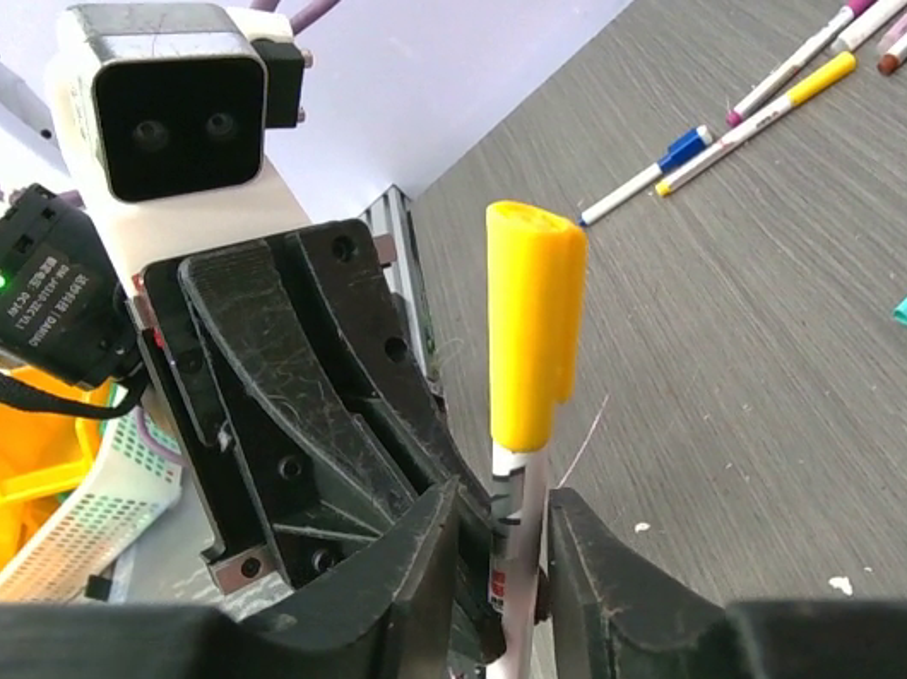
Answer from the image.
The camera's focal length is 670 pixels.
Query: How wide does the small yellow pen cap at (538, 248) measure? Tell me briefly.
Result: Something like 1.4 centimetres.
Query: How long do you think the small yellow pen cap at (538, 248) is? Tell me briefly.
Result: About 4.1 centimetres, I think.
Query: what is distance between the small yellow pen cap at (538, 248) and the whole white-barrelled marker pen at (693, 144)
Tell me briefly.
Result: 43.5 centimetres
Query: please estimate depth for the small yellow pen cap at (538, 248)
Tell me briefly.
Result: 9.4 centimetres.
